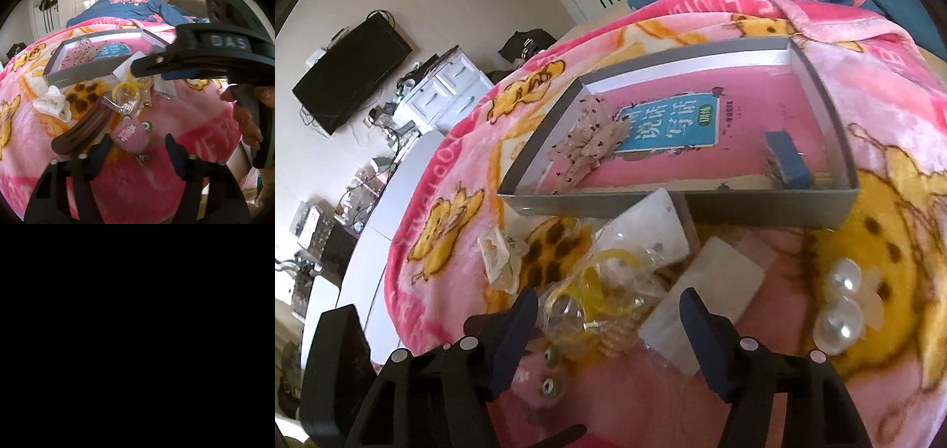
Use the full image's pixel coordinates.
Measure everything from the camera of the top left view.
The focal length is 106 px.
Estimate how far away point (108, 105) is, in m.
0.121
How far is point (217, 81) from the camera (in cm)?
22.2
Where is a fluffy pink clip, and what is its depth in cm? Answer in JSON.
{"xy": [134, 136], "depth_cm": 9.9}
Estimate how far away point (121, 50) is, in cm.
25.2
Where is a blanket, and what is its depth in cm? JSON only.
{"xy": [189, 112], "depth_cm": 15.3}
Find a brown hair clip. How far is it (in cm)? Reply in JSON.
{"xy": [82, 131], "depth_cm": 11.3}
